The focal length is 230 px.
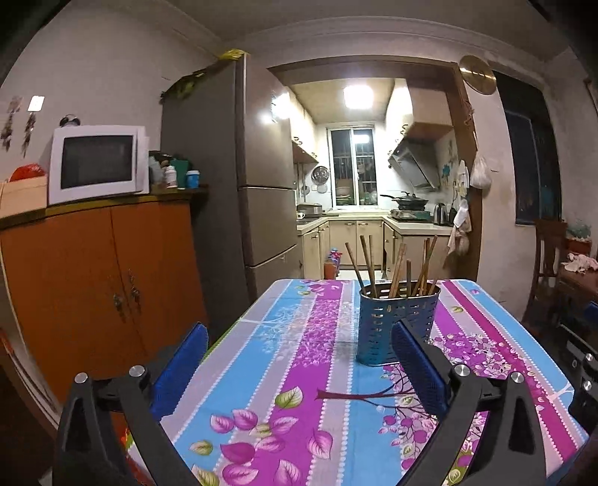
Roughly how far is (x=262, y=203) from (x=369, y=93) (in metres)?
2.252

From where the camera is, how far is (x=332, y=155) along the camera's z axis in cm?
356.9

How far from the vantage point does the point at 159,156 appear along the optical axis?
0.847 meters

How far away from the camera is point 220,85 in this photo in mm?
860

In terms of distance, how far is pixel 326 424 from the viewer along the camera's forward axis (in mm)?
266

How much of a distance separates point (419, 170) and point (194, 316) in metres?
2.491

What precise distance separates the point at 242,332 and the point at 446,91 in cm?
218.0

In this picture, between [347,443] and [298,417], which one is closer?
[347,443]

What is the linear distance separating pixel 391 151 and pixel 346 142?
1.064m

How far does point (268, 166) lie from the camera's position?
3.546ft

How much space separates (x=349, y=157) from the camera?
3.514 meters

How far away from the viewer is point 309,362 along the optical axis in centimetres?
41.5

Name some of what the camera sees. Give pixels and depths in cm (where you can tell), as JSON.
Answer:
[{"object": "blue perforated metal utensil holder", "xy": [378, 325], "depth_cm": 36.0}, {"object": "tall fridge", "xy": [238, 194], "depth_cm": 95.1}, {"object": "white microwave", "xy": [98, 162]}, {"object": "striped floral cloth", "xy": [299, 392], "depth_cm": 33.6}, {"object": "orange cabinet", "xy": [101, 276], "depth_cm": 51.8}]

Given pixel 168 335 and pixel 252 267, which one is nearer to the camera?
pixel 168 335

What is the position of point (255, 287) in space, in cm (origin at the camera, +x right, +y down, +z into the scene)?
(-19.5, 14.7, 102.5)

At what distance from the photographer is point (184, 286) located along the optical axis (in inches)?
35.72

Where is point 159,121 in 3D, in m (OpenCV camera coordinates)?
(-0.840, -0.804, 1.029)
